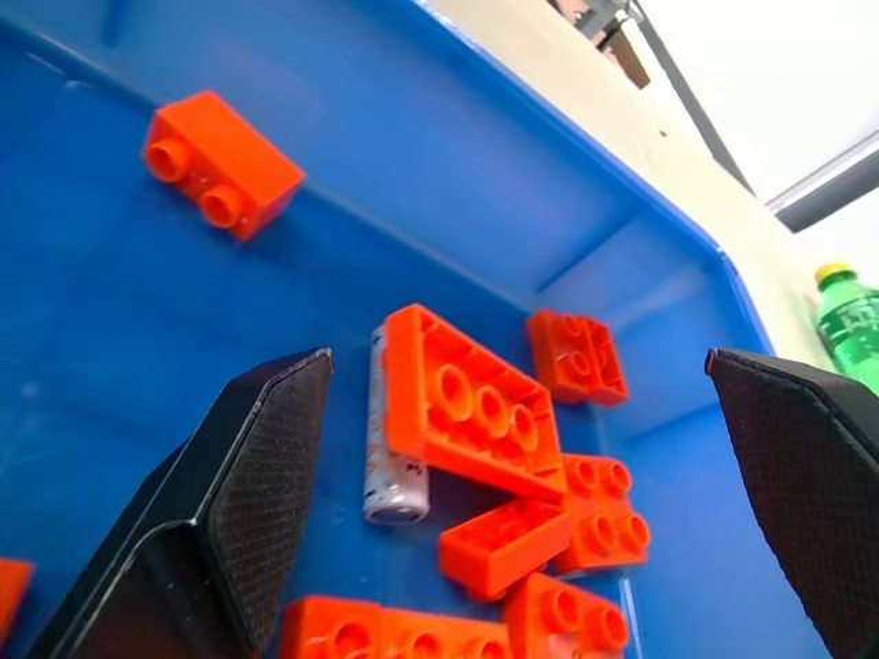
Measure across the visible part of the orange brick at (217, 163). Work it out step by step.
Physical size: about 2.4 cm
Endpoints: (188, 197), (251, 126)
Apparent size = sqrt((251 - 188)^2 + (197 - 126)^2) = 95 px
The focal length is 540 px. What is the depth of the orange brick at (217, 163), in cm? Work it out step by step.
Distance from the camera = focal length * physical size / apparent size = 540 * 2.4 / 95 = 13.6 cm
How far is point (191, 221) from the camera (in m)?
0.134
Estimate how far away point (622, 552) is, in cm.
16.1
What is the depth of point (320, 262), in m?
0.157
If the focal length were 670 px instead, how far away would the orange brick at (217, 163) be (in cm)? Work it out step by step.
Distance from the camera = focal length * physical size / apparent size = 670 * 2.4 / 95 = 16.9 cm
